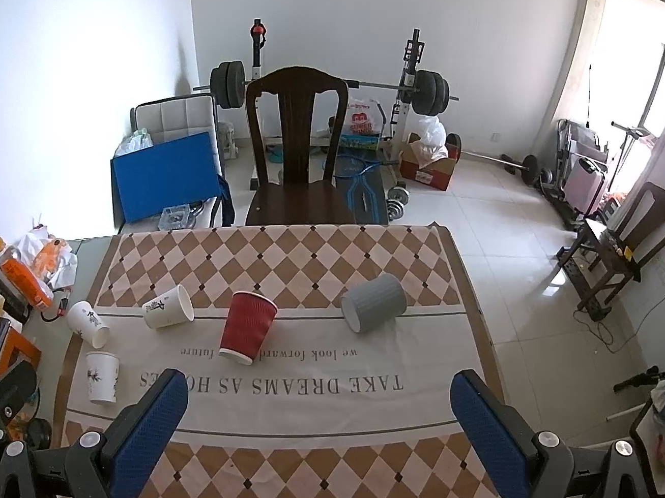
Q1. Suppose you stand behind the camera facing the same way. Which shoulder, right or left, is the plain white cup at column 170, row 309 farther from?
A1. right

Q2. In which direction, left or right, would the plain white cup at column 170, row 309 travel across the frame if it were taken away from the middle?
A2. left

